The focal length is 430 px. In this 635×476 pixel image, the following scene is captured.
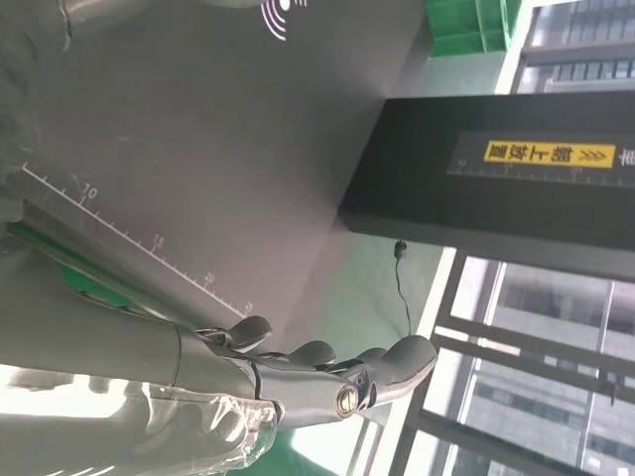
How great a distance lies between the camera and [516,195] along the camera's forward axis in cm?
33.9

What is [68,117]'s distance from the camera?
0.21 m

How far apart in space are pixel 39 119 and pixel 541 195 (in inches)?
13.02

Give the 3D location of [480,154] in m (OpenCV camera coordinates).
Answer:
(0.141, -0.072, 0.370)

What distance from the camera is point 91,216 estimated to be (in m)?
0.22

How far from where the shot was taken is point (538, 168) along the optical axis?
340 millimetres

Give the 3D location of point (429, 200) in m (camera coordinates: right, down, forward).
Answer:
(0.098, -0.033, 0.376)

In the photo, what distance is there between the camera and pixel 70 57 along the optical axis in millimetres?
203

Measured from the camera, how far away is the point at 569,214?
0.31m

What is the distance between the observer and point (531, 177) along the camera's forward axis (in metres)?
0.34

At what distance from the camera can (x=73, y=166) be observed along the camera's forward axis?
0.695 feet

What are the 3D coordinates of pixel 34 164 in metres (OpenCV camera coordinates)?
(-0.132, -0.034, 0.197)

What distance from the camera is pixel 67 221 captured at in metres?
0.21
